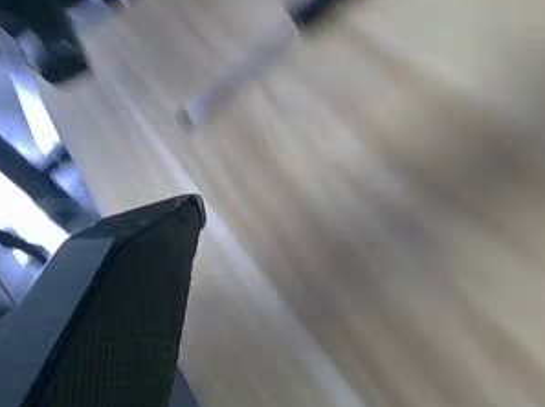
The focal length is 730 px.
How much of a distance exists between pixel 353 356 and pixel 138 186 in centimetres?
19.8

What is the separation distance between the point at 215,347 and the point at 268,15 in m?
0.245

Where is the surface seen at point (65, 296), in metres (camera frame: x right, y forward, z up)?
(-0.021, 0.078, -0.009)

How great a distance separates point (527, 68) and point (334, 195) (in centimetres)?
11.3

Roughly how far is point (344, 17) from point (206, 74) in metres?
0.099

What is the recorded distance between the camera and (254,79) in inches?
17.67

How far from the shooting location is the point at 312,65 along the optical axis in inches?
16.88

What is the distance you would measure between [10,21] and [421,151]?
185 mm

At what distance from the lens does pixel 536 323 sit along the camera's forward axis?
0.259m

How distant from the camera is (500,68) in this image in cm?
34.6

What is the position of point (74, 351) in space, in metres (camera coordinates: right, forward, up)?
(-0.018, 0.072, -0.014)

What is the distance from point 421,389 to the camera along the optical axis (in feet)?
0.884

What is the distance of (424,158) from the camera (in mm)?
336

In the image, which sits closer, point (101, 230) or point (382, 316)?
point (101, 230)

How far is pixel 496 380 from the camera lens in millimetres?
256

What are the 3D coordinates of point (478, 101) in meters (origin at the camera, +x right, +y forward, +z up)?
(0.100, 0.341, 0.050)

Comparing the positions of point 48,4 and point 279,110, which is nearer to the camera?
point 48,4

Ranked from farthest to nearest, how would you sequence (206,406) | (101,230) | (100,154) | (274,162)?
(100,154) → (274,162) → (206,406) → (101,230)

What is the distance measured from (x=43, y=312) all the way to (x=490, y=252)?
0.239 meters

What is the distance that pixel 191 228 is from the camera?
0.349 feet

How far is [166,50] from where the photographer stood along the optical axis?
0.528 metres

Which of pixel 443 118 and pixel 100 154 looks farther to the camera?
pixel 100 154

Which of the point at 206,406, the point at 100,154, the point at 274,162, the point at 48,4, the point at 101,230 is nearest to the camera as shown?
the point at 101,230
